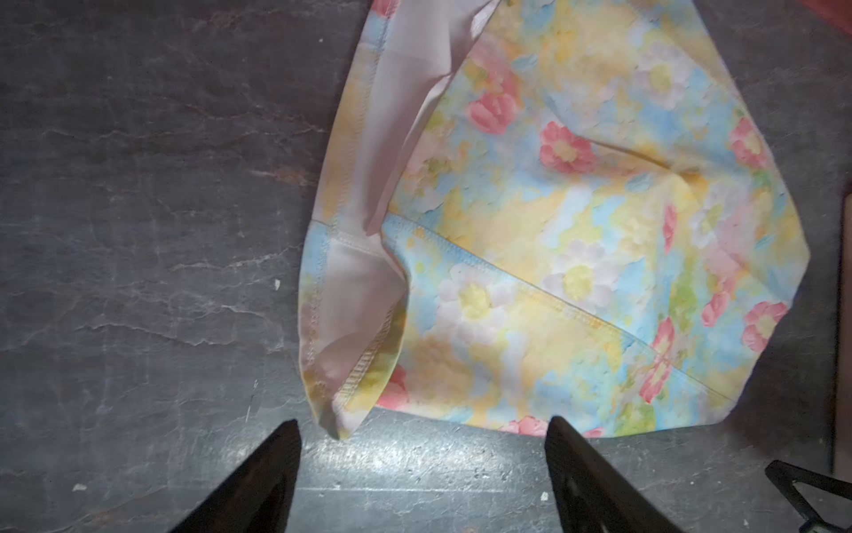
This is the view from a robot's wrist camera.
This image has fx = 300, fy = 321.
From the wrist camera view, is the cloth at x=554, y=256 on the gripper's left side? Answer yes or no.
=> No.
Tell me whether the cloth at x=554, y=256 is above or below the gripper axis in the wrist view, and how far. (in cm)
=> up 0.6
